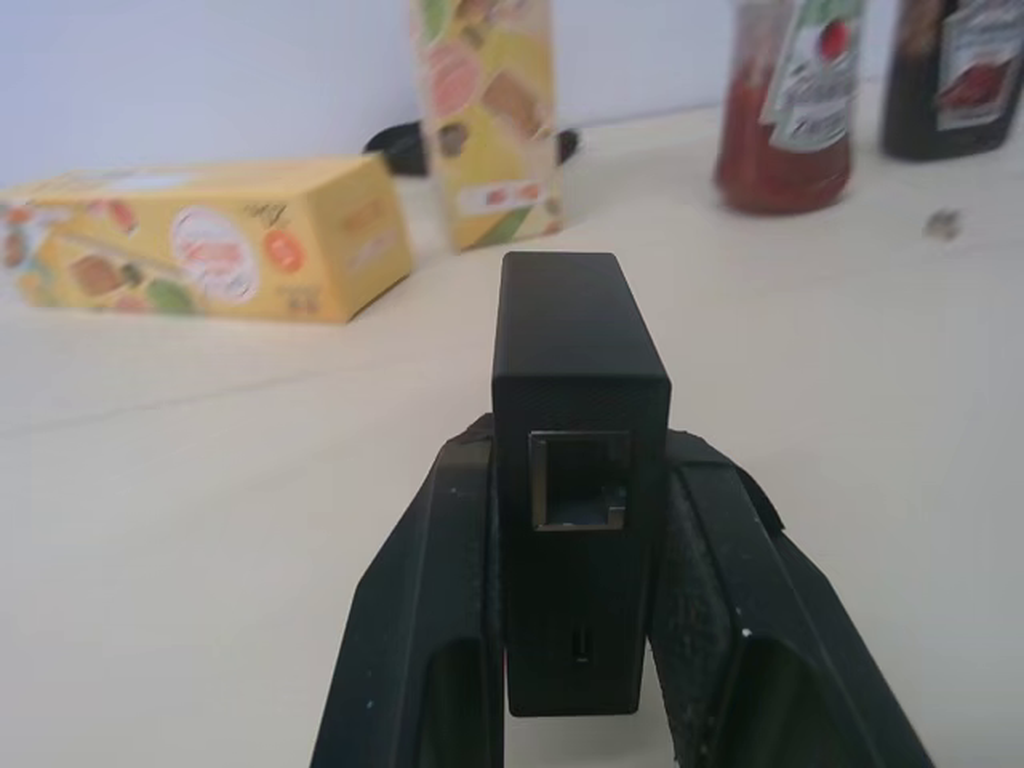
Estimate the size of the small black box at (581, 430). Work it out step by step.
Physical size ≈ 7.4 cm
Edge pixels: (581, 253), (581, 714)
Apparent size = 714 - 253 = 461 px
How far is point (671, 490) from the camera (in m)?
0.074
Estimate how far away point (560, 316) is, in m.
0.086
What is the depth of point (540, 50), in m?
0.295
